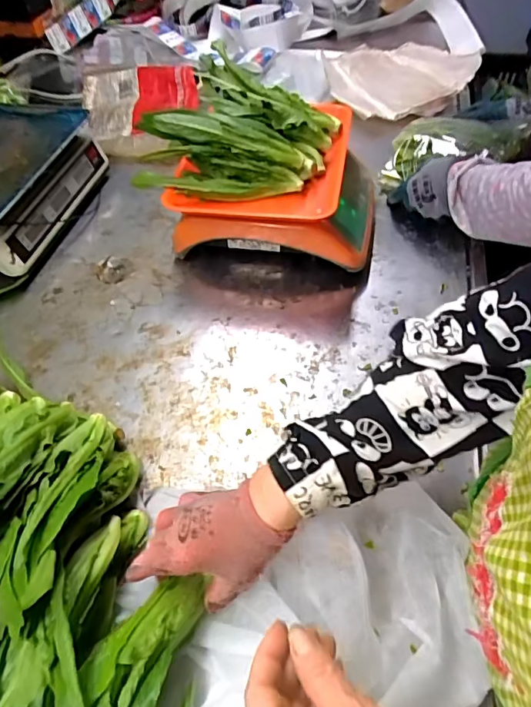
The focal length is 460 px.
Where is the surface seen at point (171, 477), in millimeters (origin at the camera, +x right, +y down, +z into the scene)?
(-104, 138, 513)

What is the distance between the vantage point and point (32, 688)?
339 mm

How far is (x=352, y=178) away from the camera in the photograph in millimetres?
744

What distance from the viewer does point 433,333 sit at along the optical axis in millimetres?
360

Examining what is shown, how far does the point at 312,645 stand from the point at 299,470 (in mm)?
124

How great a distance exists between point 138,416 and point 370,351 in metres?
0.30

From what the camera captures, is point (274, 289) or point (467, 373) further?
point (274, 289)

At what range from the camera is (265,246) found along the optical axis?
678 mm

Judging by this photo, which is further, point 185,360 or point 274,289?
point 274,289

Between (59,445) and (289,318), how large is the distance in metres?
0.33

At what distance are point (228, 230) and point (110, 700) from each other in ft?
1.73

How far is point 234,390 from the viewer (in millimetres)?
577

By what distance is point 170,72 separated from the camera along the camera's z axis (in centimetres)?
92.5

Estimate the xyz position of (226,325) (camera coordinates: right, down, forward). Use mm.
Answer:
(-54, -39, 638)

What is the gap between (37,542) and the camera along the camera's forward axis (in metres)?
0.37

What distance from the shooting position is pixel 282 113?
0.62 meters

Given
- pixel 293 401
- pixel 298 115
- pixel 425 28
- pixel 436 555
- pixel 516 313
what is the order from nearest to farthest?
pixel 516 313 → pixel 436 555 → pixel 293 401 → pixel 298 115 → pixel 425 28

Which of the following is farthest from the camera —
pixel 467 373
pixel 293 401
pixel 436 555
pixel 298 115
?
pixel 298 115

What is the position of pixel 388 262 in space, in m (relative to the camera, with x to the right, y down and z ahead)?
(0.184, -0.137, 0.695)

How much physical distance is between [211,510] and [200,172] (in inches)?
18.24

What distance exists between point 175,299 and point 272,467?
359mm

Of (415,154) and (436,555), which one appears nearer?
(436,555)

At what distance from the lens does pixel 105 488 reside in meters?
0.44
